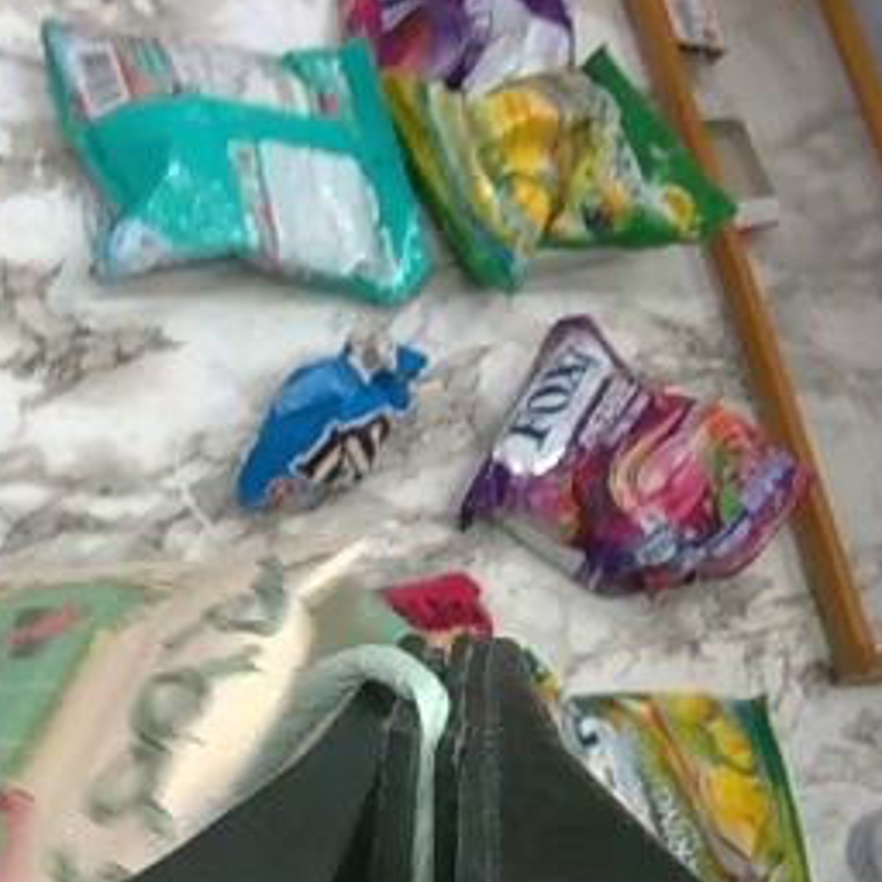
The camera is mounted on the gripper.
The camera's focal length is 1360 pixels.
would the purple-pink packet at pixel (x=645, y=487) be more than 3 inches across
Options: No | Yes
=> Yes
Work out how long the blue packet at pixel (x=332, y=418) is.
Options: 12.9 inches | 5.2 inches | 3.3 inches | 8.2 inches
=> 3.3 inches
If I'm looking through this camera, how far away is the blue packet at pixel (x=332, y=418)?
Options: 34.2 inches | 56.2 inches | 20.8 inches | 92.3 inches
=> 20.8 inches
